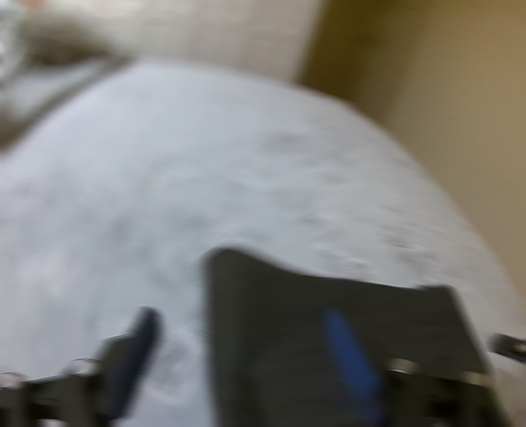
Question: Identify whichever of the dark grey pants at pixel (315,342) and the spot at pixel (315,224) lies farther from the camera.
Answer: spot at pixel (315,224)

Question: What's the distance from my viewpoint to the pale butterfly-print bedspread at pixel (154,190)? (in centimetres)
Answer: 38.0

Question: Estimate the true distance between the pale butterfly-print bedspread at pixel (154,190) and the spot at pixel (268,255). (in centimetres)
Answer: 19.0

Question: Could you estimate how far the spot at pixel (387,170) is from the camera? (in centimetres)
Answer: 76.2

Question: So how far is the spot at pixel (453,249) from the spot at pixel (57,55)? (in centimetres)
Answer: 146.4

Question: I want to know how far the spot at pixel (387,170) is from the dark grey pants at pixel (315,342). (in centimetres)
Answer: 66.4

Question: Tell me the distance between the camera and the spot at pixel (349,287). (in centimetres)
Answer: 30.2

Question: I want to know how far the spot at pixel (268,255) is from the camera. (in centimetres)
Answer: 33.7

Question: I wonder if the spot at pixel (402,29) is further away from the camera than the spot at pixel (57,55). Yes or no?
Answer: yes

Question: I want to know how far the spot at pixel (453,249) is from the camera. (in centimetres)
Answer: 51.4

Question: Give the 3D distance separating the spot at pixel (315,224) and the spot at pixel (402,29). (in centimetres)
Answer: 358.6

